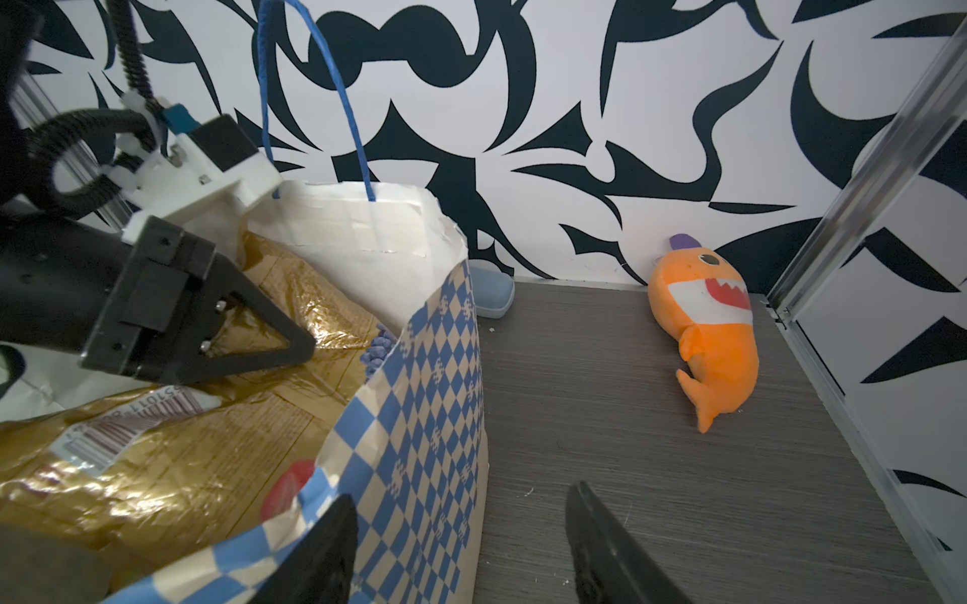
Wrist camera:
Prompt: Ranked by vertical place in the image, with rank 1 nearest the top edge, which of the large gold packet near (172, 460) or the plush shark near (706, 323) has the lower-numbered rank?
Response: The plush shark.

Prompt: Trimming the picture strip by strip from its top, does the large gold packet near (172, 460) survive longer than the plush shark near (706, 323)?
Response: Yes.

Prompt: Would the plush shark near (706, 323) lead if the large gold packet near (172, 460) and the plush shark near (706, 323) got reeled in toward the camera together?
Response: No.

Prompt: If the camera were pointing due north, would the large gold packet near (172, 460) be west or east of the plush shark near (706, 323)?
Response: West.

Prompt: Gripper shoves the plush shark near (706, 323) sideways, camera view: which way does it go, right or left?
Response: Right.

